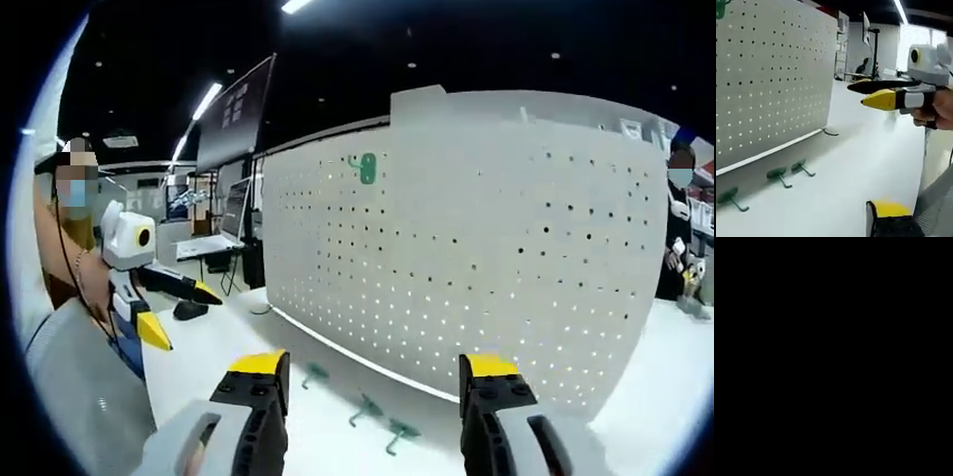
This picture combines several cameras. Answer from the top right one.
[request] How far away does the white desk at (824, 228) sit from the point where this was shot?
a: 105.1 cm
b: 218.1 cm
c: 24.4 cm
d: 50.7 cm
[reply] c
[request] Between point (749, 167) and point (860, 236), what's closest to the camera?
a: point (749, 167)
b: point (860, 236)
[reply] b
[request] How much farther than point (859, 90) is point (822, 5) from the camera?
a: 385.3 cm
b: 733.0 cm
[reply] a
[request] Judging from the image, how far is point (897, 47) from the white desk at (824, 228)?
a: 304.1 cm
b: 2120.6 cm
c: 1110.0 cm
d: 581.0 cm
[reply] d
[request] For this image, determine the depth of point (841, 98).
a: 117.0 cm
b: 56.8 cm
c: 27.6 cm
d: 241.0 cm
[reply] a
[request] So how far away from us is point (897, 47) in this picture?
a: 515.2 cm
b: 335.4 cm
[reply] a
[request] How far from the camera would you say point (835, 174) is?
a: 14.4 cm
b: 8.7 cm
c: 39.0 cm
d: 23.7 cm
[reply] c
